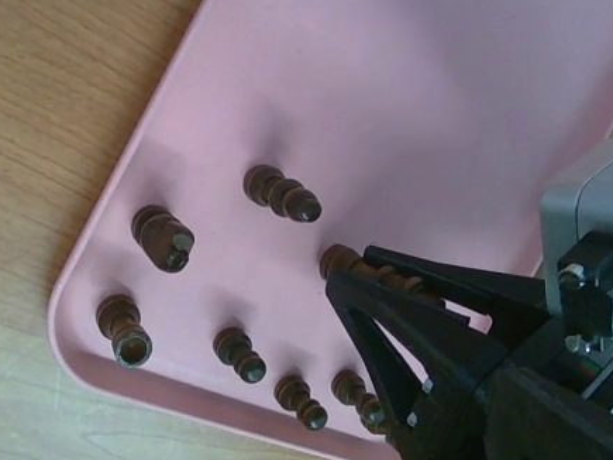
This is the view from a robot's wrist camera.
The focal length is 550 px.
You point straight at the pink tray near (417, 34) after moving 3.2 inches to the right and 1.5 inches up.
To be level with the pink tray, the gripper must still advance 7.0 inches.
